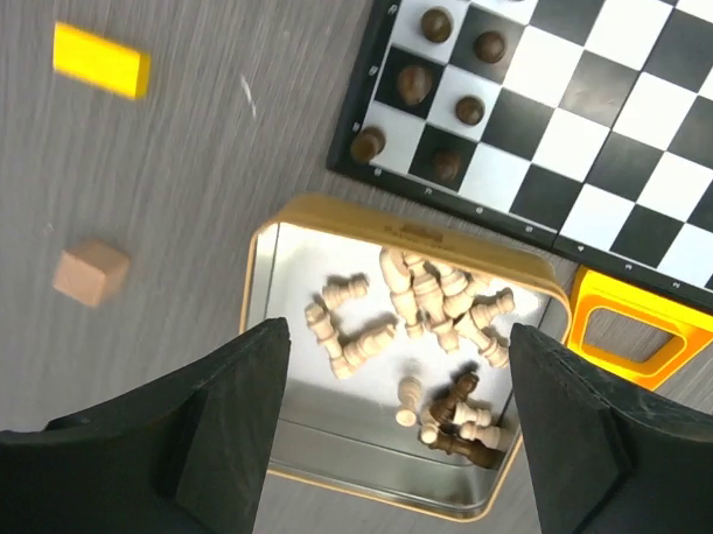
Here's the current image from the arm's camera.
The surface at column 50, row 126 is at a depth of thirty-four centimetres.
The depth of the surface at column 335, row 308 is thirty-five centimetres.
Taking the surface at column 426, row 288 as the reference, the surface at column 60, row 402 is farther away by thirteen centimetres.
For the surface at column 552, row 511 versus the surface at column 586, row 400, the deeper object is the surface at column 552, row 511.
The distance between the lens and the surface at column 627, row 384 is nine centimetres.
Measured in 3D, the distance from the surface at column 60, row 402 to the surface at column 552, row 511 is forty-four centimetres.
